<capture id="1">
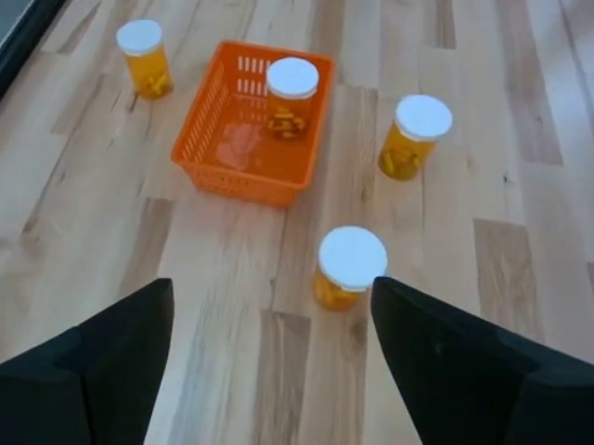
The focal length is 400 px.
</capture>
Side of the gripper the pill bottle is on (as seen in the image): right
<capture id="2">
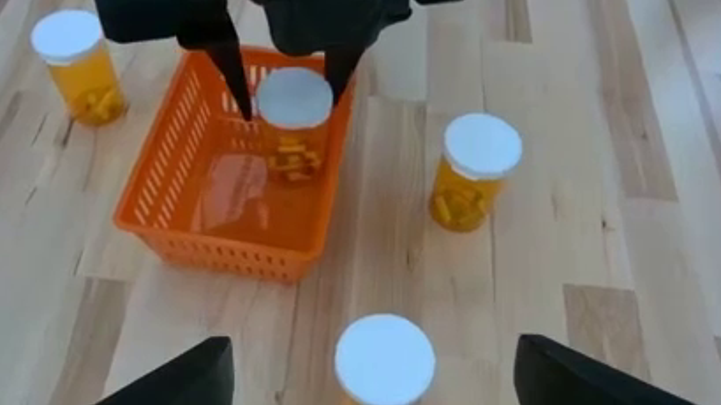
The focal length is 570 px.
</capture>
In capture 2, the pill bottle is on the left.
